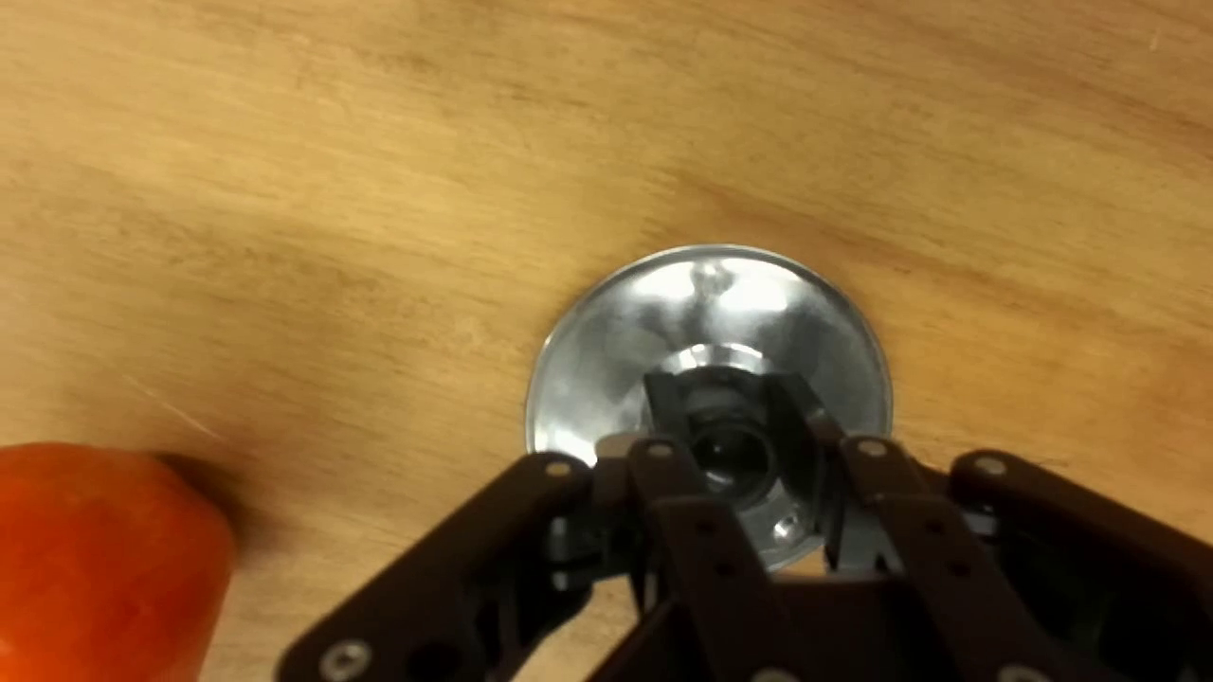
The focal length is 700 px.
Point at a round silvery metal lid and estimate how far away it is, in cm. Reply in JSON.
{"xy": [714, 304], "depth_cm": 17.9}
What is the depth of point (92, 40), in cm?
16.8
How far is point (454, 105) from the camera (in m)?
0.17
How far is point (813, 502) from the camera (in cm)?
14.3
